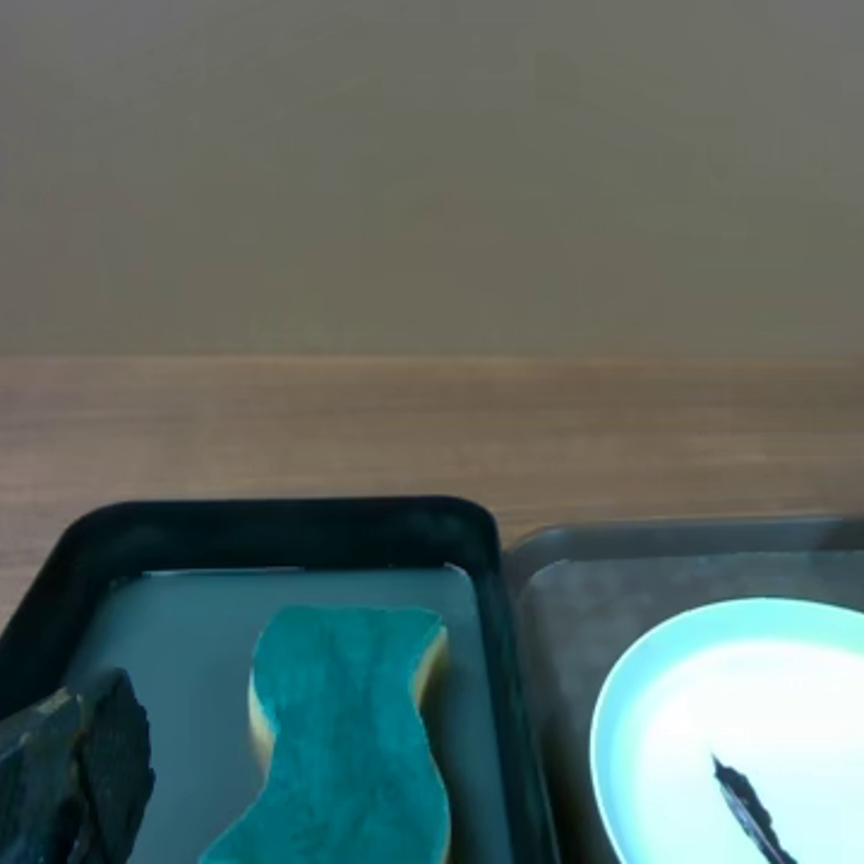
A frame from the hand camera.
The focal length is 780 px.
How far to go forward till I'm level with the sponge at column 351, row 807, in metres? 0.092 metres.
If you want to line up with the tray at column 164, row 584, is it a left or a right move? Left.
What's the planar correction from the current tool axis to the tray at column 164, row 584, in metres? Left by 0.170 metres / down by 0.145 metres.
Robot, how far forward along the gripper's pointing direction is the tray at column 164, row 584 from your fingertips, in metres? 0.217 metres.
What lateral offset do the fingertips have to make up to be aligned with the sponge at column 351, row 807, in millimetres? Left by 56 millimetres.
